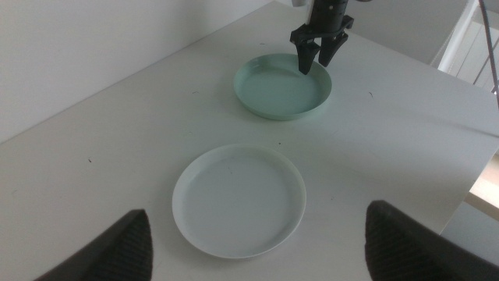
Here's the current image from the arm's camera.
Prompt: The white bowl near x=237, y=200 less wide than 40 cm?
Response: Yes

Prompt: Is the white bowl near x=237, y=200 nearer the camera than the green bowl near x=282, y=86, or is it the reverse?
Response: The white bowl

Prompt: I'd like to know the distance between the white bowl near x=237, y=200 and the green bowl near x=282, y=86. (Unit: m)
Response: 0.290 m

